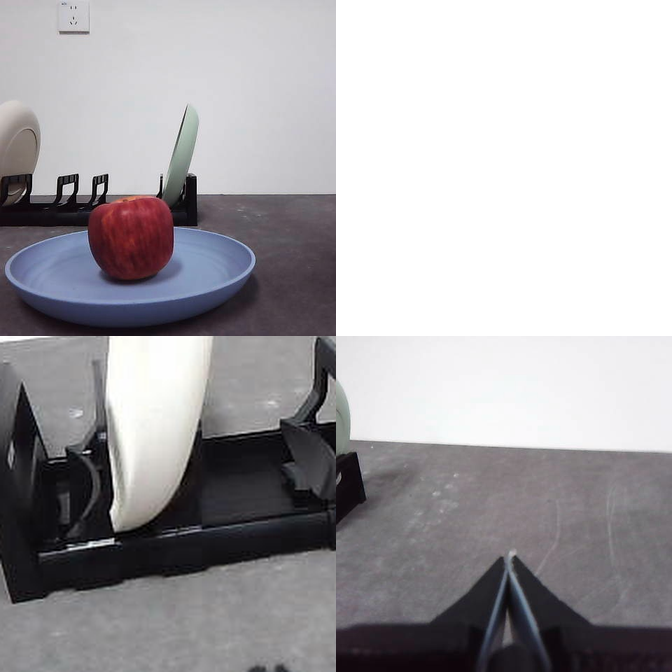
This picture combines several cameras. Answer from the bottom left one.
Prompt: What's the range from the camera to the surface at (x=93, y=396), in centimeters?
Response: Roughly 58.9 centimeters from the viewpoint.

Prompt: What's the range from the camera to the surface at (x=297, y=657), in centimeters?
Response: Roughly 30.4 centimeters from the viewpoint.

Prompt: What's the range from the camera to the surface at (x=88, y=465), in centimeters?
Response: Roughly 42.1 centimeters from the viewpoint.

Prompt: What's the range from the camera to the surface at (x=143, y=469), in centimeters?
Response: Roughly 31.5 centimeters from the viewpoint.

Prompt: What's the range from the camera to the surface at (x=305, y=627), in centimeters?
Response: Roughly 32.0 centimeters from the viewpoint.

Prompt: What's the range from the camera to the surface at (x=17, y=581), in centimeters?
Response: Roughly 35.8 centimeters from the viewpoint.

